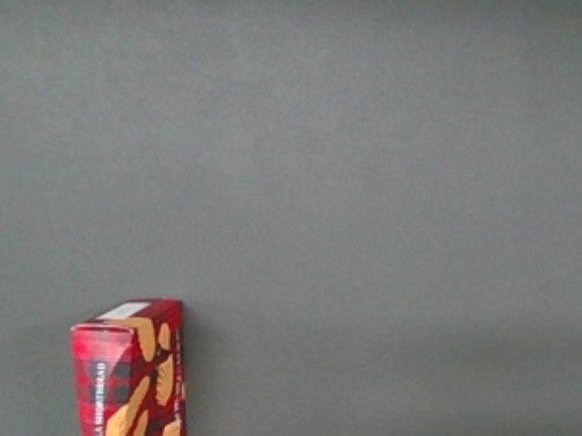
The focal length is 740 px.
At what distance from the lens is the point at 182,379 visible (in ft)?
1.804

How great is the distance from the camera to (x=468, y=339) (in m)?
0.528

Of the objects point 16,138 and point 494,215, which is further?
point 16,138

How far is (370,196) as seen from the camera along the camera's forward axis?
534mm

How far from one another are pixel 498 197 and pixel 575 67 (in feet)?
0.342

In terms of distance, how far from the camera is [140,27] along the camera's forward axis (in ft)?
1.802

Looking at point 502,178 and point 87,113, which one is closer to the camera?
point 502,178

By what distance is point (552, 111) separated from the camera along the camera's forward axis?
0.517 metres

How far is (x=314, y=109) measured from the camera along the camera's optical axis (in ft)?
1.759

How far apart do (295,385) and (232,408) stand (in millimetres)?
51

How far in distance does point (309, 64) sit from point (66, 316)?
25.4cm

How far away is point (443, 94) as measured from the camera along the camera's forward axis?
0.525 m

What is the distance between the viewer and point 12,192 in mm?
564

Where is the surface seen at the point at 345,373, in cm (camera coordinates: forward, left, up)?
(54.0, -4.0, -11.5)

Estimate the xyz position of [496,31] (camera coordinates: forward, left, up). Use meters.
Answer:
(0.520, -0.143, 0.129)

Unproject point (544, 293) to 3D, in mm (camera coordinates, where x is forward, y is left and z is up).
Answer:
(520, -184, -54)

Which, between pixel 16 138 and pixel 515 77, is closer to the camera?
pixel 515 77

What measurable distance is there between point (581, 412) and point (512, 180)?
180mm

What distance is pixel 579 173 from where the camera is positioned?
1.689 ft

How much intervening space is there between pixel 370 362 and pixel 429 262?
85mm

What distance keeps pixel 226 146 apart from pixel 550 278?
0.820ft
